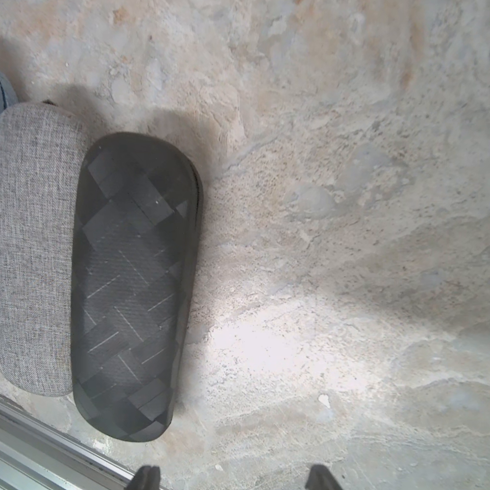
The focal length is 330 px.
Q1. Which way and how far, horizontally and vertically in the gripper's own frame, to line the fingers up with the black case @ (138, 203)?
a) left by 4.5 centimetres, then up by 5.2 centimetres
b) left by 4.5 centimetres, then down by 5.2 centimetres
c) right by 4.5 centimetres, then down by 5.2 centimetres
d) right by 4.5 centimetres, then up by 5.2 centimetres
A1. a) left by 4.5 centimetres, then up by 5.2 centimetres

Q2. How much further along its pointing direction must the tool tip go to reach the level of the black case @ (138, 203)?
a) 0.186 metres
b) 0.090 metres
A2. b) 0.090 metres

